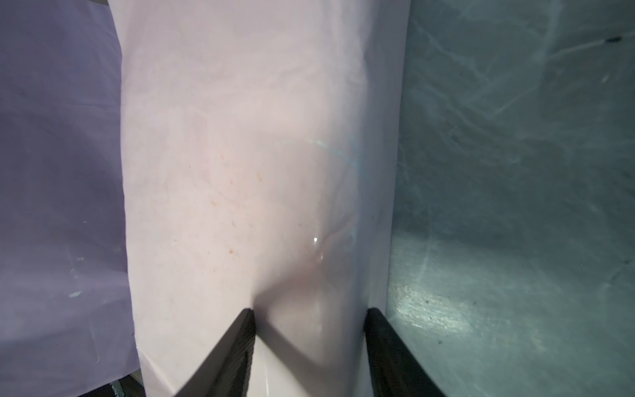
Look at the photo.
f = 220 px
<question>Depth reading at the spot at pixel (304, 329)?</question>
<answer>3 inches</answer>
<question>What's the distance from my viewpoint to the spot at pixel (541, 343)?</question>
<answer>4 inches</answer>
<question>Tell me whether the spot at pixel (507, 149) is closer to the camera than the spot at pixel (366, 48).</question>
<answer>No</answer>
